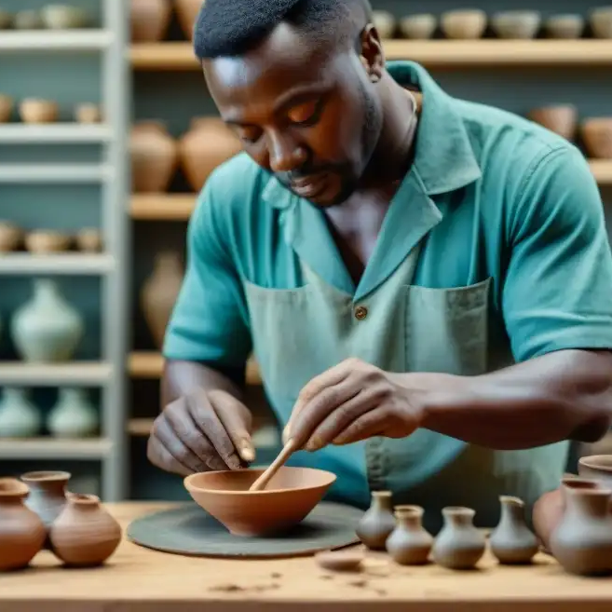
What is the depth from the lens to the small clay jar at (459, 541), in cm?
153.0
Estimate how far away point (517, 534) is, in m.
1.560
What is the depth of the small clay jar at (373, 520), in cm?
162.4
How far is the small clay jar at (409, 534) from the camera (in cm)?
155.6
